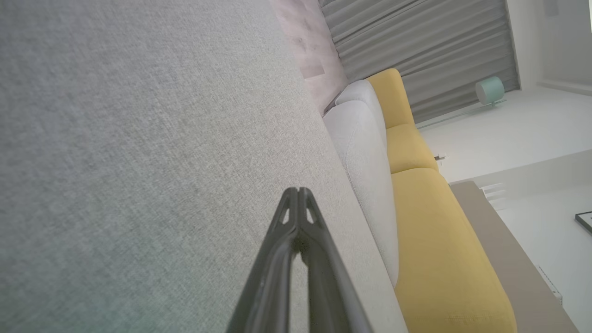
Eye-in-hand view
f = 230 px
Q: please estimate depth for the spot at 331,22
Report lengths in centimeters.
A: 309.4 cm.
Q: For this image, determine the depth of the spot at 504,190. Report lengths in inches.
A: 65.4 in.
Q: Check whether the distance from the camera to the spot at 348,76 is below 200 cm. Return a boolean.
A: False
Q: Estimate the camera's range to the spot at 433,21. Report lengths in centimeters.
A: 276.9 cm.
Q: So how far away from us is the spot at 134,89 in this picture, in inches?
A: 4.8 in.
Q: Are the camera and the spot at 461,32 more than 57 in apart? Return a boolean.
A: True
